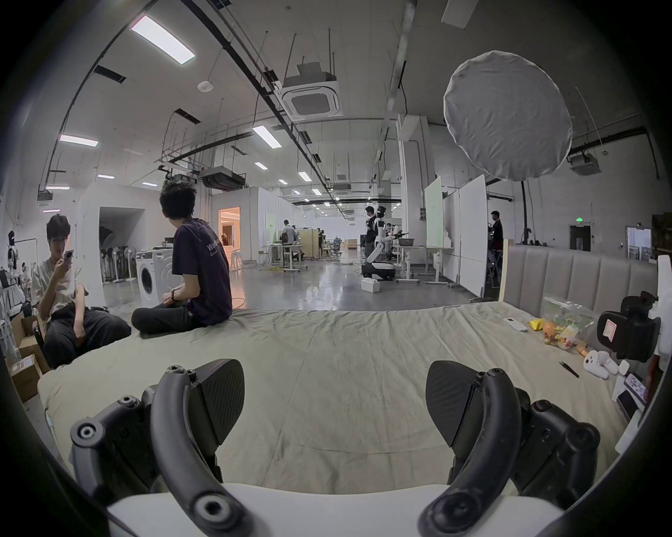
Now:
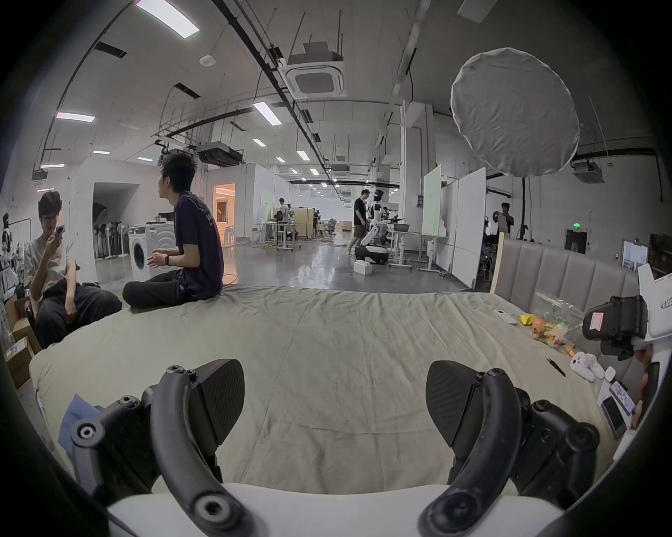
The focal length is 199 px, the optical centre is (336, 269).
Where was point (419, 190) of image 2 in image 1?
[421, 203]
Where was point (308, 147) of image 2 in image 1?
[309, 168]
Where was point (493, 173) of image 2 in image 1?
[492, 179]
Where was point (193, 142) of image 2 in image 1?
[196, 168]
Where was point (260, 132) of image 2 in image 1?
[261, 155]
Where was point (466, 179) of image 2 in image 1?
[466, 188]
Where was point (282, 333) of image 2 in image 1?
[292, 356]
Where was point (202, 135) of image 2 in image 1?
[204, 160]
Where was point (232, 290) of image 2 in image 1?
[240, 315]
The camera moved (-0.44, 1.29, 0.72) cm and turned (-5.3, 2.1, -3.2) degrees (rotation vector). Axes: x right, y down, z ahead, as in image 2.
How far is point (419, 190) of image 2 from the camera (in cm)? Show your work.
Same point in image 1: (421, 203)
Lens distortion: too large to triangulate
Estimated depth ≈ 522.6 cm
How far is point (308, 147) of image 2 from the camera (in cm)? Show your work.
Same point in image 1: (309, 168)
Lens distortion: too large to triangulate
Estimated depth ≈ 640.6 cm
